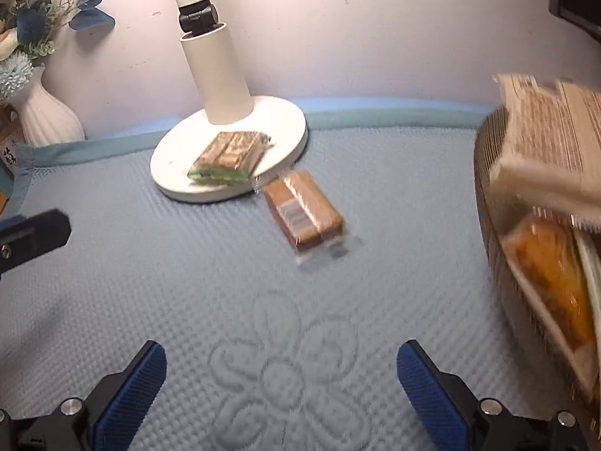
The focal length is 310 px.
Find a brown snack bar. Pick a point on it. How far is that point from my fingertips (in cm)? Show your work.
Where the fingertips would meet: pixel (283, 345), depth ~ 12.9 cm
Brown snack bar: pixel (306, 212), depth ~ 20.5 cm
Forward = object depth - fingertip depth = 20.5 - 12.9 = 7.6 cm
Right of the fingertips ~ 1.6 cm
Down from the fingertips ~ -6.9 cm
Total distance = sqrt(forward**2 + right**2 + down**2) = sqrt(7.6**2 + 1.6**2 + (-6.9)**2) = 10.4 cm
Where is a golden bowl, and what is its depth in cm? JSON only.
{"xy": [494, 251], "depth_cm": 10.7}
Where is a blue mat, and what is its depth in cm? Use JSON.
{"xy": [202, 281], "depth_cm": 20.7}
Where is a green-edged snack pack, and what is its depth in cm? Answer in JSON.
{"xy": [229, 157], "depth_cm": 22.4}
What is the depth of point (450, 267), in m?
0.176
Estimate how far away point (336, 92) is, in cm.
32.2
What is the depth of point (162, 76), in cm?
32.7
